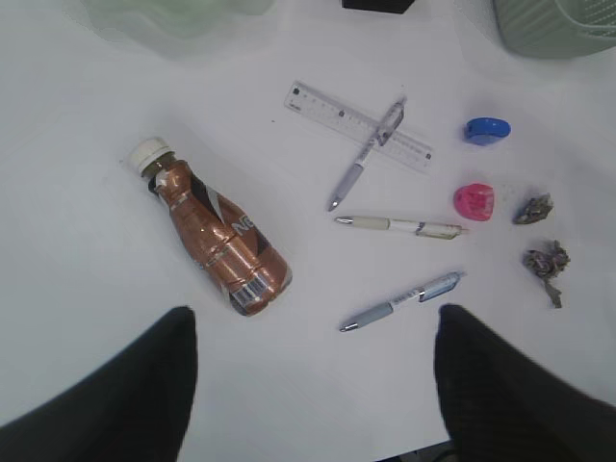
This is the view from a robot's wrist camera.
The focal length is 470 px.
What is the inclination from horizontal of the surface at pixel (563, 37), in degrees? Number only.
81
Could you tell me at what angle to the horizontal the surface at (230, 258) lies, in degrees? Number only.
18
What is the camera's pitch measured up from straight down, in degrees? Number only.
18
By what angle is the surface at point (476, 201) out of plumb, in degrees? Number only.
80
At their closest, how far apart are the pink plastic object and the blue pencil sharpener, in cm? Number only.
4.7
